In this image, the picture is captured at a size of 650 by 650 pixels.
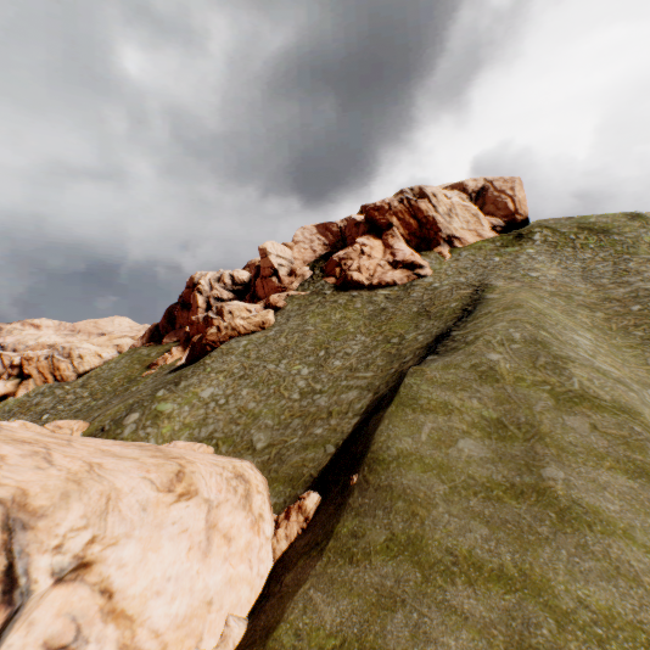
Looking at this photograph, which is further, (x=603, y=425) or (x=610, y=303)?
(x=610, y=303)

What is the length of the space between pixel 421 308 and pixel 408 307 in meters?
1.93

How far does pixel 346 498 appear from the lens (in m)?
14.2

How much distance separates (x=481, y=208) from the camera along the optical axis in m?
61.3

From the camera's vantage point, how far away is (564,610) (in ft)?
29.6

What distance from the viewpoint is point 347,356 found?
118 feet

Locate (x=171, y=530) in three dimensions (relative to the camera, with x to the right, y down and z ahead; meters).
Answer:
(-4.50, 5.97, 11.56)

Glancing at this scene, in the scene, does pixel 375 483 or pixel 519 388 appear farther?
pixel 519 388

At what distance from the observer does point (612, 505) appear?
1198 centimetres

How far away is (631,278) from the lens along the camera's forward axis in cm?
3721

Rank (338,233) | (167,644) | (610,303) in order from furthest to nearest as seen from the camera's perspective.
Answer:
(338,233)
(610,303)
(167,644)

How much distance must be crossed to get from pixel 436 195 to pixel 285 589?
2234 inches

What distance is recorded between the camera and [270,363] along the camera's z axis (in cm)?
3780

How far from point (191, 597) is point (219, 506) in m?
2.78

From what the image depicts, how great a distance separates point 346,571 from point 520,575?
4566 millimetres

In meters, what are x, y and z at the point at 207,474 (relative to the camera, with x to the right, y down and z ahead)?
(-4.17, 5.26, 13.98)

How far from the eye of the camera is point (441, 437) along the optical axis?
51.0 ft

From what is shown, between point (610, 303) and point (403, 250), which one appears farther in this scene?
point (403, 250)

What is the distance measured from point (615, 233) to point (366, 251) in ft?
104

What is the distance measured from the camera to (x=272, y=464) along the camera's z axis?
78.0 ft

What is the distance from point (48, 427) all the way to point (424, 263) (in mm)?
43670

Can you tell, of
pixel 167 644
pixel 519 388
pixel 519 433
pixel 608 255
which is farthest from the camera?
pixel 608 255

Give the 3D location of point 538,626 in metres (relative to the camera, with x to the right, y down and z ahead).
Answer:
(4.68, 6.58, 8.78)
